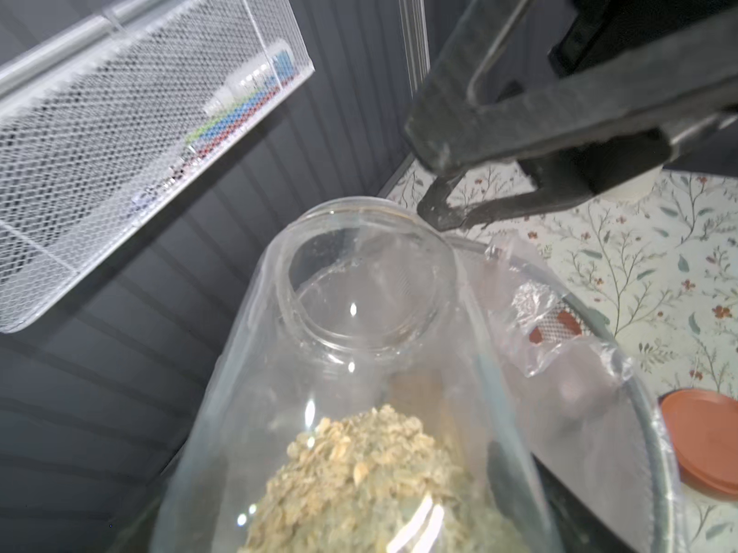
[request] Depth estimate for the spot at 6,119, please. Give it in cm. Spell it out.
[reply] Twenty-four centimetres
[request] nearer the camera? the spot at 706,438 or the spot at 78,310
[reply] The spot at 706,438
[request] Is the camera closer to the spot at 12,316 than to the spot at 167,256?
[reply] Yes
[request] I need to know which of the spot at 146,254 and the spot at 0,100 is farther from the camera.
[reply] The spot at 146,254
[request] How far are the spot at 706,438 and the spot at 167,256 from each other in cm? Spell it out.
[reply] Sixty-one centimetres
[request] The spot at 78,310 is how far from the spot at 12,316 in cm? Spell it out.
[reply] Fifteen centimetres
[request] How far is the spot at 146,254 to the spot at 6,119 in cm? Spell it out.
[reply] Eighteen centimetres
